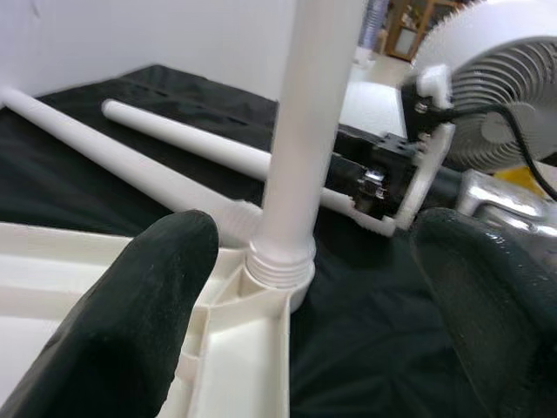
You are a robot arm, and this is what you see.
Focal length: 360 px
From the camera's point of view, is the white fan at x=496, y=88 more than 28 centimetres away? Yes.
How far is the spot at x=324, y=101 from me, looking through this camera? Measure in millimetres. 214 millimetres.
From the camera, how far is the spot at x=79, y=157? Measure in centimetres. 43.5 centimetres.
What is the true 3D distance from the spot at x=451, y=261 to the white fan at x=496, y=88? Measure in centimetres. 44.6 centimetres.
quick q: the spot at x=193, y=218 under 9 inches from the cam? Yes.
